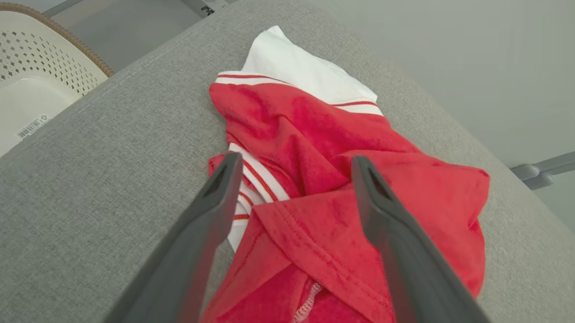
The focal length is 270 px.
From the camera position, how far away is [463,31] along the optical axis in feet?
1.561

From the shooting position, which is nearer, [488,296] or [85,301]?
[85,301]

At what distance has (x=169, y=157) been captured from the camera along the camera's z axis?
0.540 feet

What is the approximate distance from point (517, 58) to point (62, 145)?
653 mm

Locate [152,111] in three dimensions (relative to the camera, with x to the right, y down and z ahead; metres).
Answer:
(-0.088, -0.033, 0.172)

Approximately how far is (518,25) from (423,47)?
154mm

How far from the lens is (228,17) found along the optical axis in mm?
218

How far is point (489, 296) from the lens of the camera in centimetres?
21.4

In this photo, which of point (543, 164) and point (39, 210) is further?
point (543, 164)

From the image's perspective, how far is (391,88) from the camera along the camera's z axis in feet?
0.827

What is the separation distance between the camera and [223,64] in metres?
0.199

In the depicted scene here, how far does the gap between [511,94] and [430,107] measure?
1.309 feet

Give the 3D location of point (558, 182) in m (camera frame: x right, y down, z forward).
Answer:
(0.636, 0.050, 0.612)

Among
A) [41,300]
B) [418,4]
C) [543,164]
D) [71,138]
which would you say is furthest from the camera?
[543,164]

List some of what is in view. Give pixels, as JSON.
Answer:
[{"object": "garment", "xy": [319, 141]}]

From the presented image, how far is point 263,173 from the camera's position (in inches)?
7.03

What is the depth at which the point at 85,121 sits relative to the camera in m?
0.160

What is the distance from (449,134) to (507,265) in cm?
12.5
